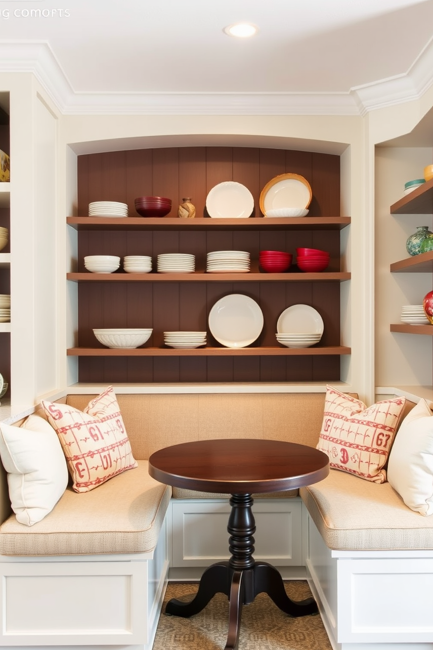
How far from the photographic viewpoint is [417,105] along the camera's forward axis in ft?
10.0

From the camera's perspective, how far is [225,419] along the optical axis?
3253 millimetres

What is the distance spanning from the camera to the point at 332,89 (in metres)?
3.19

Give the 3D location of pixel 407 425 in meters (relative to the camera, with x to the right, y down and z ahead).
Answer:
(0.83, 0.44, 2.56)

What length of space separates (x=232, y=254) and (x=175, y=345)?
61 centimetres

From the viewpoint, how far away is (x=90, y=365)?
362 cm

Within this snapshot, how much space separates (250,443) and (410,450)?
74 centimetres

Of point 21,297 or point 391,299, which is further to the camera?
point 391,299

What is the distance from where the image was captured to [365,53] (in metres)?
2.76

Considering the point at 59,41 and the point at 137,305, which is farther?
the point at 137,305

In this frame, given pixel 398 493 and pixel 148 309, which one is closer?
pixel 398 493

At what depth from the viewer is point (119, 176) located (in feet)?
11.9

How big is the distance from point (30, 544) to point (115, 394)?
1132 millimetres

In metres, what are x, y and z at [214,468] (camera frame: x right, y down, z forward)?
(-0.01, 0.56, 2.31)

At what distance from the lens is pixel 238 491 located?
2130 mm

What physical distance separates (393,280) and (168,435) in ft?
5.03

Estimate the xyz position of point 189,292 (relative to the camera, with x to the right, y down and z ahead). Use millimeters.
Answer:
(-162, -197, 3631)

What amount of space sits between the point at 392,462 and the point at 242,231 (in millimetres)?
1686

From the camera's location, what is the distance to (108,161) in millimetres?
3624

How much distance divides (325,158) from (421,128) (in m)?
0.70

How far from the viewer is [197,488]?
2.16m
